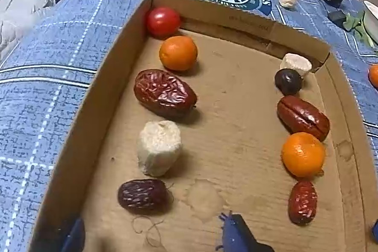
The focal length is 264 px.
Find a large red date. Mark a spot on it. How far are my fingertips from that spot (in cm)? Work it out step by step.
Where the fingertips would meet: at (152, 218), depth ≈ 13.1 cm
Large red date: at (164, 93), depth ≈ 16.6 cm
Ahead = object depth - fingertip depth = 16.6 - 13.1 = 3.5 cm
Right of the fingertips ≈ 0.8 cm
Down from the fingertips ≈ -7.1 cm
Distance = √(ahead² + right² + down²) = √(3.5² + 0.8² + (-7.1)²) = 8.0 cm
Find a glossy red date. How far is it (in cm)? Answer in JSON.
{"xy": [303, 118], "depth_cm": 17.3}
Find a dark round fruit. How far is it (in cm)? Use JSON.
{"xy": [288, 81], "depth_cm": 20.1}
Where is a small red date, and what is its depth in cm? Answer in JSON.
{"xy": [303, 202], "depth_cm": 14.3}
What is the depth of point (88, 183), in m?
0.152
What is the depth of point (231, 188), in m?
0.159
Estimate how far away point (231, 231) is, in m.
0.103
